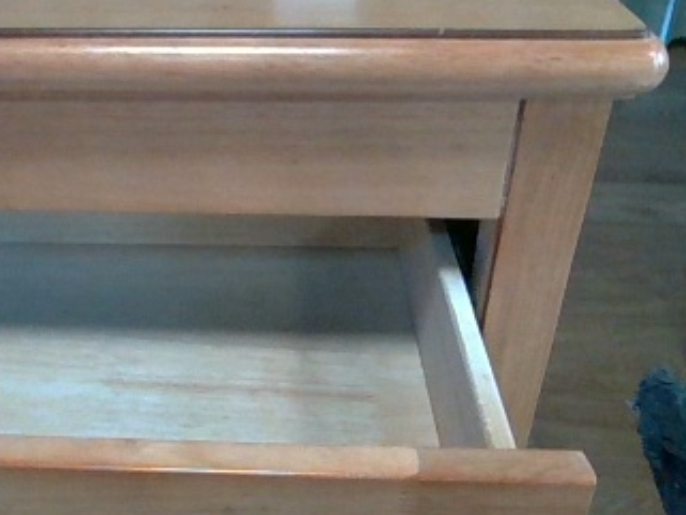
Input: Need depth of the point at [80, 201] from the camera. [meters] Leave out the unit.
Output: 0.386
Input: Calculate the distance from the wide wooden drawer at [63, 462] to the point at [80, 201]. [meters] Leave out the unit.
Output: 0.149
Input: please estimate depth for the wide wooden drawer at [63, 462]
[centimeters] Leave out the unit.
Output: 27.5
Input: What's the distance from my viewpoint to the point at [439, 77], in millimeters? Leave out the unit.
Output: 353
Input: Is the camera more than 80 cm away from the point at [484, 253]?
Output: no
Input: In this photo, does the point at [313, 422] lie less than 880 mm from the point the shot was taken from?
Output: yes
